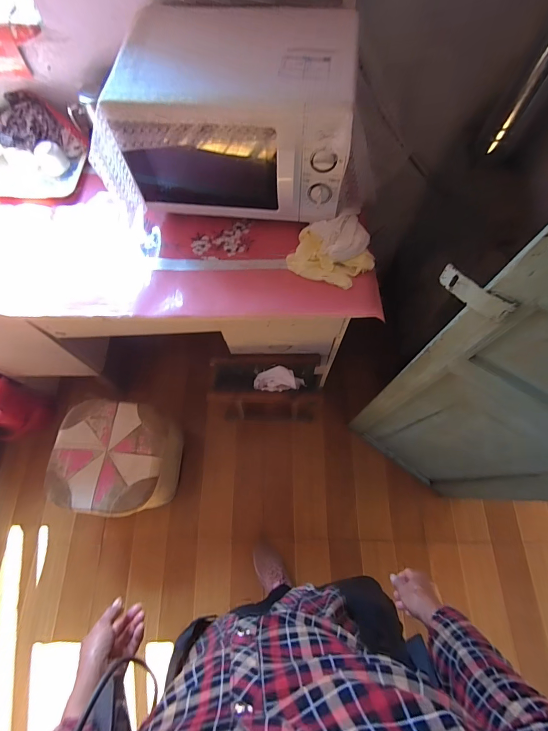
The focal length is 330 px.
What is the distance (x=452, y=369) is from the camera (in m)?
0.594

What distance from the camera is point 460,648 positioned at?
1.334 feet

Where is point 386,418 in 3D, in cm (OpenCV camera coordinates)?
(33.6, 15.7, 97.8)

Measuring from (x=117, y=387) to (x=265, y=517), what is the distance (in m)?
0.900

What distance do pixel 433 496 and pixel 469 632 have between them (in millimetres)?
961

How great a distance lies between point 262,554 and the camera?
1192 mm

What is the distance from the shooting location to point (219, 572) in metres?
1.194

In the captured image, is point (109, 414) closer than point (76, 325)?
No

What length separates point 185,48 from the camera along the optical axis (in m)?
0.622

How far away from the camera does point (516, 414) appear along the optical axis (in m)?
0.613

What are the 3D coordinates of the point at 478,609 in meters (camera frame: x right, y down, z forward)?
(0.717, 0.856, 1.154)

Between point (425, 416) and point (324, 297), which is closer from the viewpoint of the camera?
point (324, 297)

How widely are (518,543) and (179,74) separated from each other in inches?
68.22

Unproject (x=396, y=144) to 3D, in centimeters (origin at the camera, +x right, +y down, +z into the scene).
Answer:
(27.5, -49.4, 73.4)

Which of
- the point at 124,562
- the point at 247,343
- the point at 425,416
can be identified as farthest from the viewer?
the point at 124,562

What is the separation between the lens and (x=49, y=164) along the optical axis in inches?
34.95

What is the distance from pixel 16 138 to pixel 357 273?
36.84 inches

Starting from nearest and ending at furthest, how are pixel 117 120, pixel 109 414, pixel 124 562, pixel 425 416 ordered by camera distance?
pixel 117 120
pixel 425 416
pixel 109 414
pixel 124 562

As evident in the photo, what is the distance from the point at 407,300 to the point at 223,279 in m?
0.720

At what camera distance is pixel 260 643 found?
1.013 feet

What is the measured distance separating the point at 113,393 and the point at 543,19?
69.64 inches

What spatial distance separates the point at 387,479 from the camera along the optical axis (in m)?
1.296

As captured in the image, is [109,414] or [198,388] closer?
[109,414]
